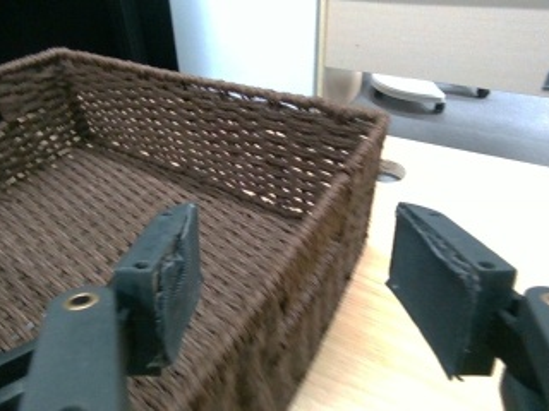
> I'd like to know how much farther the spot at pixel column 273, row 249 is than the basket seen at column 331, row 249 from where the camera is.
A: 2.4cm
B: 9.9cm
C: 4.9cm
B
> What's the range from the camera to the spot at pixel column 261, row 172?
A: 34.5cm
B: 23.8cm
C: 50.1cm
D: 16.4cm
A
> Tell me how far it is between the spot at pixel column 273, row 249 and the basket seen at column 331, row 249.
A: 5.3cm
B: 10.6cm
B
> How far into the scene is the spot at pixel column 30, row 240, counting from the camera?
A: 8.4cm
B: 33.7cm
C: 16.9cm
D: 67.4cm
B
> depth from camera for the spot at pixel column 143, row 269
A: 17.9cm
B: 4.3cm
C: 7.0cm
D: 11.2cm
C
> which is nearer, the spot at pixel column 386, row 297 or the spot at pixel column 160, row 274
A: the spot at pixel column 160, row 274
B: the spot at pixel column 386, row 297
A
